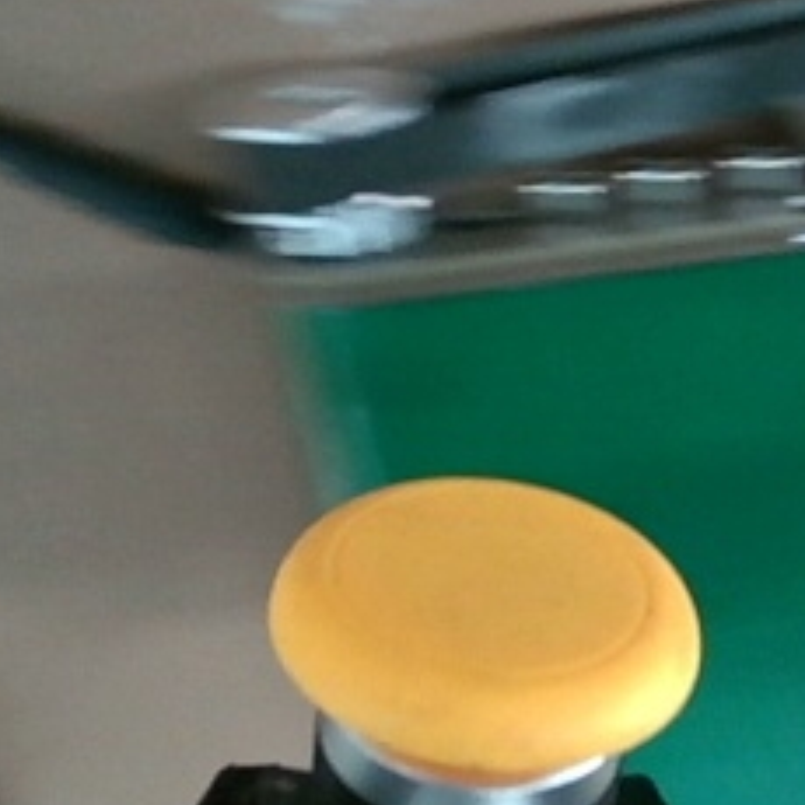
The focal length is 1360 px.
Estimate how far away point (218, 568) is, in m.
0.299
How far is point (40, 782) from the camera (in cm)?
32.7
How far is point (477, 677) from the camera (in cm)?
11.9
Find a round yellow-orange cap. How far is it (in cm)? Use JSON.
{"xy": [491, 628], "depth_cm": 12.3}
